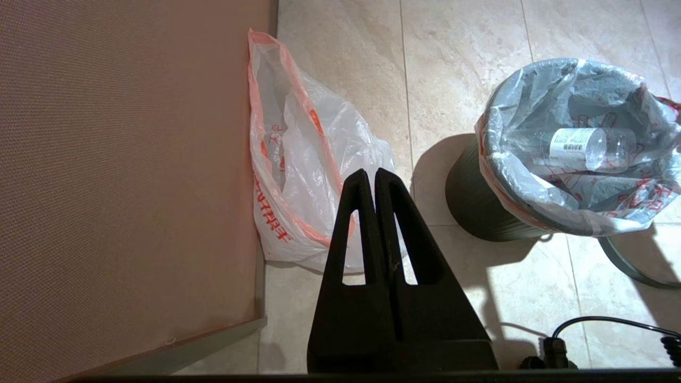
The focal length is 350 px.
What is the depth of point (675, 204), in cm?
72.3
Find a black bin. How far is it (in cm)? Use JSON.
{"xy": [479, 207], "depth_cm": 58.4}
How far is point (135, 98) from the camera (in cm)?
24.4
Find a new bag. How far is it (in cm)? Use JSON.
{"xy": [308, 159], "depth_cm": 58.1}
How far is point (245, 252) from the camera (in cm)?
51.0
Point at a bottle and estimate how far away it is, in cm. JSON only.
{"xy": [580, 146], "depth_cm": 50.2}
